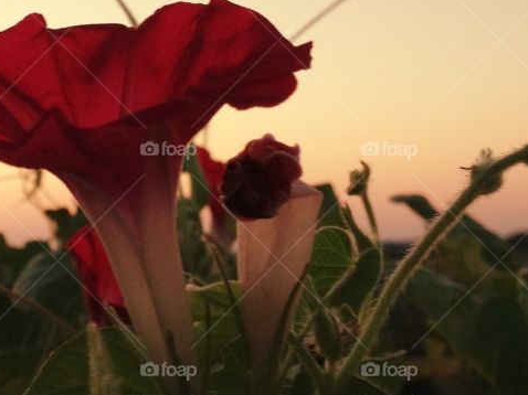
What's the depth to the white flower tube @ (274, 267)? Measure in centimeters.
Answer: around 34.1 cm
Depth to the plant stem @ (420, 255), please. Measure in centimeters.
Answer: around 32.6 cm
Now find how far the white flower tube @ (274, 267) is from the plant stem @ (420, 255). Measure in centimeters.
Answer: around 2.9 cm
